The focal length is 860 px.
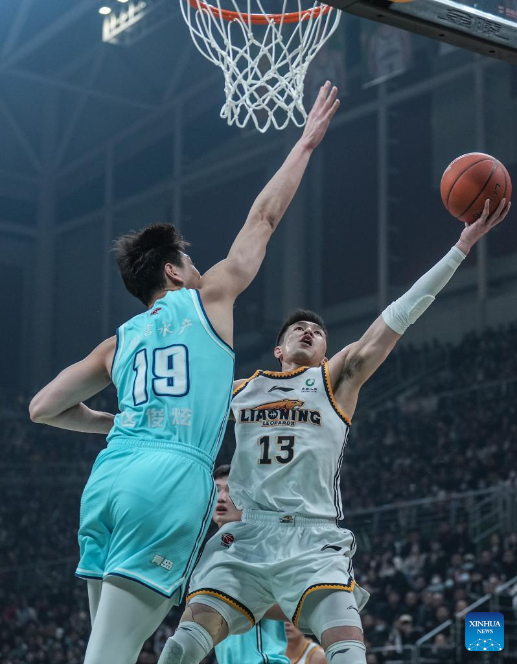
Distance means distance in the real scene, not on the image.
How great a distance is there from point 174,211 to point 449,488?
450 inches

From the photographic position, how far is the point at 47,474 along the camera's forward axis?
19.2 meters

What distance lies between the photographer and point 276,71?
5918mm

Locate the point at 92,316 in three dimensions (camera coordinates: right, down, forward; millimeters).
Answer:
(-4429, -406, 22984)

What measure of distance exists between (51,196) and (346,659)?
2279 cm

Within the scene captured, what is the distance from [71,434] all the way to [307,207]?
307 inches

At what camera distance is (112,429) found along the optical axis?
3137mm

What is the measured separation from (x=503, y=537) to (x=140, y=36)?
1559 centimetres

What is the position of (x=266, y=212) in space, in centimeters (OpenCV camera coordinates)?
(3, -48, 345)

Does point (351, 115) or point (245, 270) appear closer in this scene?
point (245, 270)

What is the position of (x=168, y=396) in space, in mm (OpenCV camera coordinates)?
(-312, 224, 2996)

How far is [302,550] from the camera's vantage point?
381cm

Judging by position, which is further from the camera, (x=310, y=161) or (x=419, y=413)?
(x=310, y=161)

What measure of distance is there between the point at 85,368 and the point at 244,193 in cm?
1908

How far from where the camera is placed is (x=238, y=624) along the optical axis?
3777 mm

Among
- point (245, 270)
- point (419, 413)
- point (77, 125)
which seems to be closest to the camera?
point (245, 270)

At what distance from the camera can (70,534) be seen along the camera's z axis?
18.0 metres

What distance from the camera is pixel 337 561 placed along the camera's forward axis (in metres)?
3.76

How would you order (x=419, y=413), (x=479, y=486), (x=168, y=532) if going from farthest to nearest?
1. (x=419, y=413)
2. (x=479, y=486)
3. (x=168, y=532)

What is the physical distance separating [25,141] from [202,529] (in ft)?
76.0

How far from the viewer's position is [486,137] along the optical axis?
17.9 metres

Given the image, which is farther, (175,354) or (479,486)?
(479,486)

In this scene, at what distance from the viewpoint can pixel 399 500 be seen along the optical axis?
50.6ft
